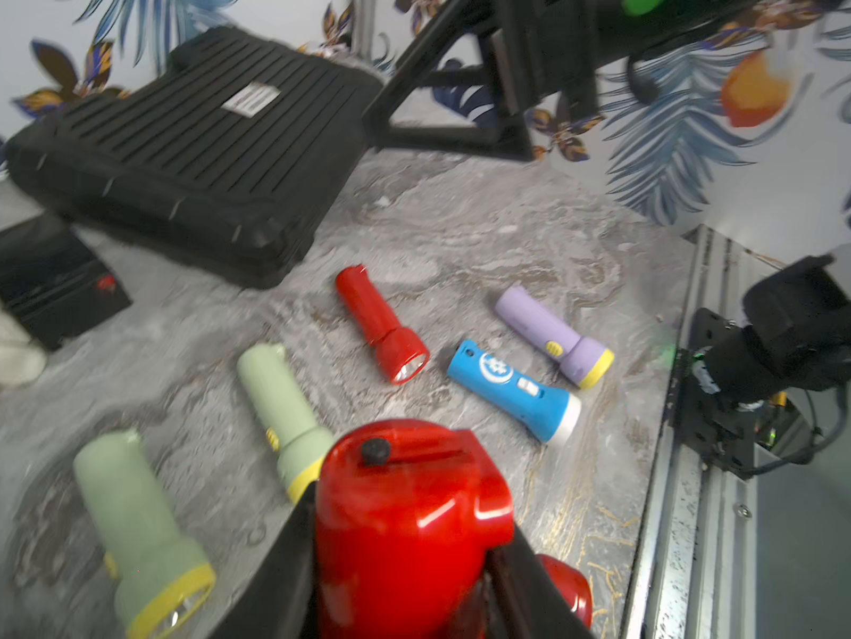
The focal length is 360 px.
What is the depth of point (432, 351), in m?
0.368
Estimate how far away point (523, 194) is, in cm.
55.6
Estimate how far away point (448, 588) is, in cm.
6.3
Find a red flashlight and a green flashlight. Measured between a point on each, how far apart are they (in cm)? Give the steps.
Red flashlight: at (403, 355), depth ≈ 31.3 cm
Green flashlight: at (161, 562), depth ≈ 21.0 cm
Difference across the image ≈ 17.3 cm
Depth difference = 31.3 − 21.0 = 10.3 cm
Straight-line distance = √(difference across the image² + depth difference²) = √(17.3² + 10.3²) = 20.1 cm
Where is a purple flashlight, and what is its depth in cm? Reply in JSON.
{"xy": [584, 358], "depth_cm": 34.8}
